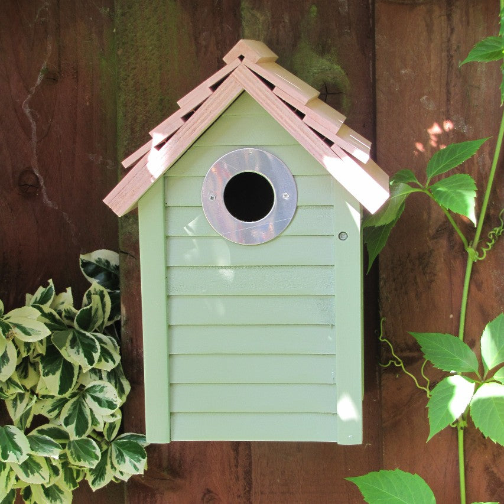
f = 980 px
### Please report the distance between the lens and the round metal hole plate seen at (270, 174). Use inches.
25.3

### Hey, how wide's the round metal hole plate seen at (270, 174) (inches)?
2.5

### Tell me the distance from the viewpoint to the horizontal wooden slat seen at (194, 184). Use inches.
25.5

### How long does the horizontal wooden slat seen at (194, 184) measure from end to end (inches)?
4.3

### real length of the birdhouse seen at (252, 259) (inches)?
10.4

